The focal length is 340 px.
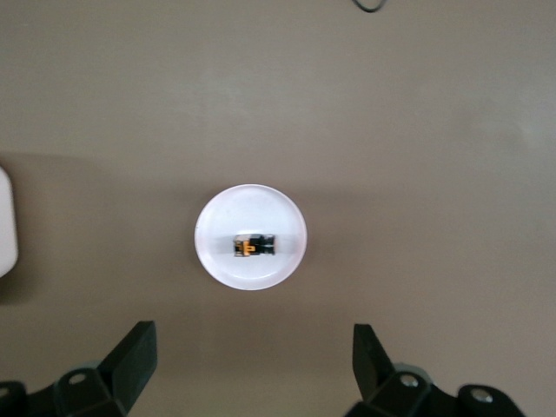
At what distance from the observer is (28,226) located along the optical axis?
55.0cm

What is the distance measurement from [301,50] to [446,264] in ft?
1.486

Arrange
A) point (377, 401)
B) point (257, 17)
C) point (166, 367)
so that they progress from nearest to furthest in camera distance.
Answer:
point (377, 401)
point (257, 17)
point (166, 367)

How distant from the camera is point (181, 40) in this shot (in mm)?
511

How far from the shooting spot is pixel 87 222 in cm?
55.6

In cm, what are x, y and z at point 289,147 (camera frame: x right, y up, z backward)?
(1.6, 10.4, -55.5)

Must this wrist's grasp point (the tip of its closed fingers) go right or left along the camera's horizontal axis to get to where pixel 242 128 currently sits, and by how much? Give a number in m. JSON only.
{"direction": "left", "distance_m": 0.050}

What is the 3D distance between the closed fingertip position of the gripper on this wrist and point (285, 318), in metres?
0.472

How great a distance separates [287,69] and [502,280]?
21.72 inches

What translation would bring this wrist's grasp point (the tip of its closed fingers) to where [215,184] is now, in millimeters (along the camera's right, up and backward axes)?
(-97, 102, -395)

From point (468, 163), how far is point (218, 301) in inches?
19.75

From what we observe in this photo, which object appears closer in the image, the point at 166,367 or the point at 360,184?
the point at 360,184

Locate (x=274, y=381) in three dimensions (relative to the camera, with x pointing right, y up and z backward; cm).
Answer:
(-1.2, -32.8, -63.8)

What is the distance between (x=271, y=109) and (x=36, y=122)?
368 mm

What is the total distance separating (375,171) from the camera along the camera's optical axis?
573mm

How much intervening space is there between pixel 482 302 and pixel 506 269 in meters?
0.077

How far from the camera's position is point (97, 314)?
23.20 inches

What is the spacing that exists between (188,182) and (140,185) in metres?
0.078

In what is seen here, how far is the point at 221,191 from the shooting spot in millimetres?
562

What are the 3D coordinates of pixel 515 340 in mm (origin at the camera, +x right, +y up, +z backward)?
(466, -259, -659)

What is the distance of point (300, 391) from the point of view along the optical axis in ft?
2.118

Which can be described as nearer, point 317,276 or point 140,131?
point 140,131

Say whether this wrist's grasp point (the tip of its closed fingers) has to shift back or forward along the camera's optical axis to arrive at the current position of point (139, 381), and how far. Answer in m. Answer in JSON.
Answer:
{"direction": "back", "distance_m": 0.031}

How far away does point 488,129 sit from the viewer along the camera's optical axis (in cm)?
57.2

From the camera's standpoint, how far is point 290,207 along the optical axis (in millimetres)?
564

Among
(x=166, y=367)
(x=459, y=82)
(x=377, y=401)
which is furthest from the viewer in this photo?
(x=166, y=367)
